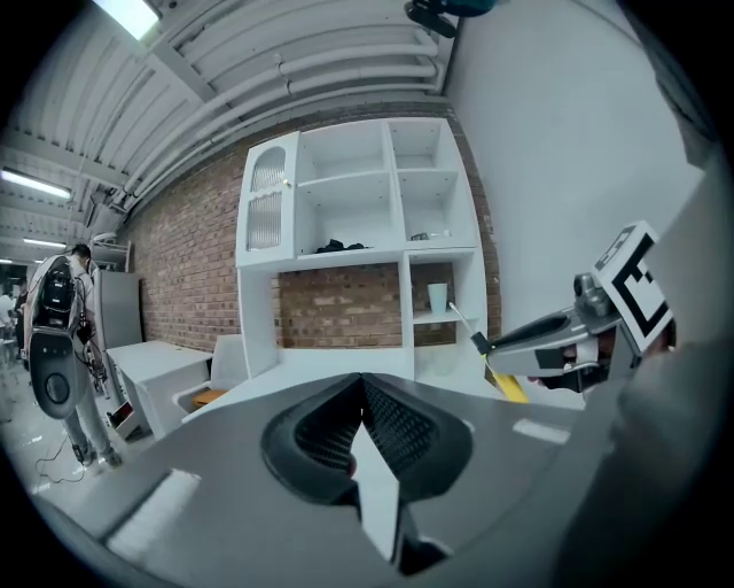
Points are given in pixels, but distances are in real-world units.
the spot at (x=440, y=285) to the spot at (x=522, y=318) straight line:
0.52 metres
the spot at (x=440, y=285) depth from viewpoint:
0.66 metres
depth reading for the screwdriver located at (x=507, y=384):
0.14 metres
